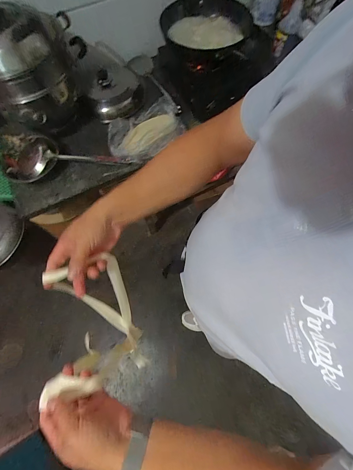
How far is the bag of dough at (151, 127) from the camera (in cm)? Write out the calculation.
Endpoints: (110, 151), (178, 116)
Actual span ≈ 28.4 cm
Apparent span = √((178 - 110)² + (151 - 116)²) = 76 px
Focal length ≈ 230 px
Depth = focal length × actual span / apparent span = 230 × 28.4 / 76 = 85.9 cm
